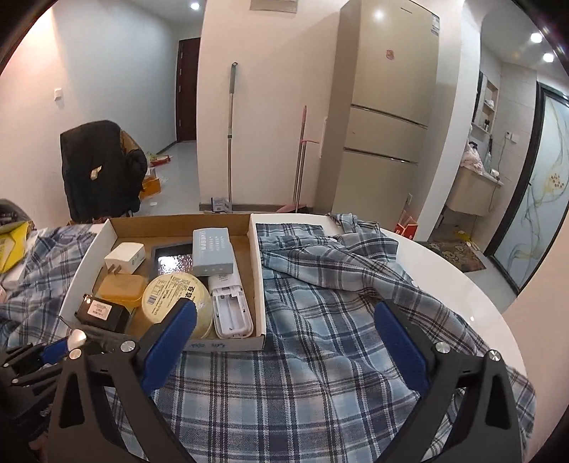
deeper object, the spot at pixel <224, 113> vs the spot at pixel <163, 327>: The spot at pixel <224, 113>
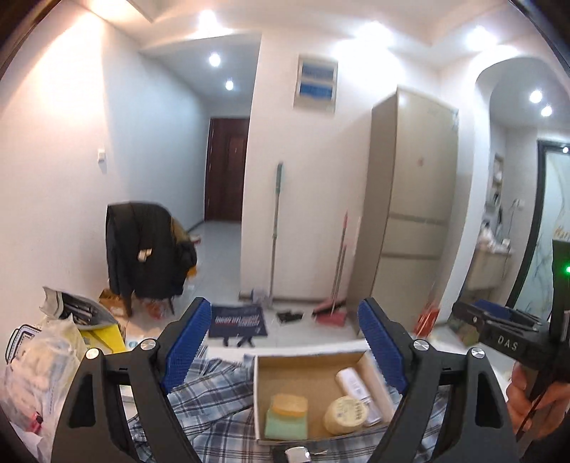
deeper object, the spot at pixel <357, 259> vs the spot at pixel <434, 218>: The spot at pixel <357, 259>
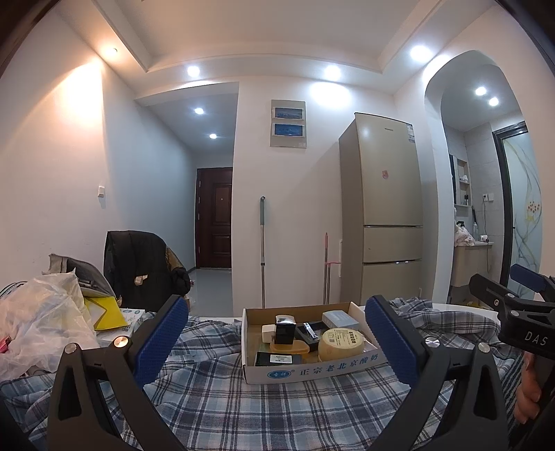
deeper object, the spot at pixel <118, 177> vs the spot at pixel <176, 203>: The spot at pixel <176, 203>
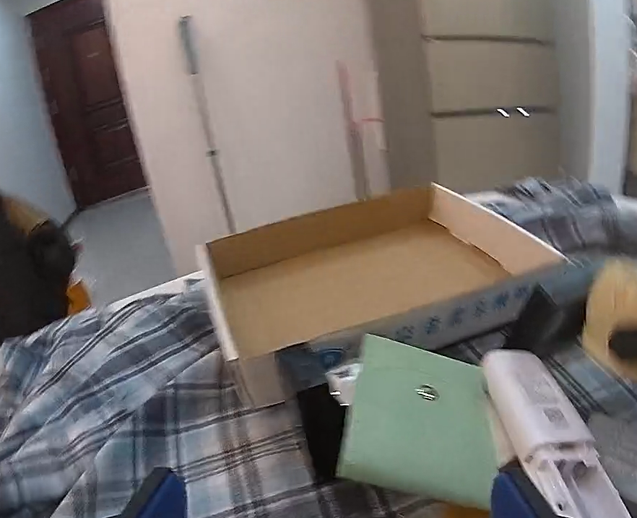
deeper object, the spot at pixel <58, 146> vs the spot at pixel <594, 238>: The spot at pixel <58, 146>
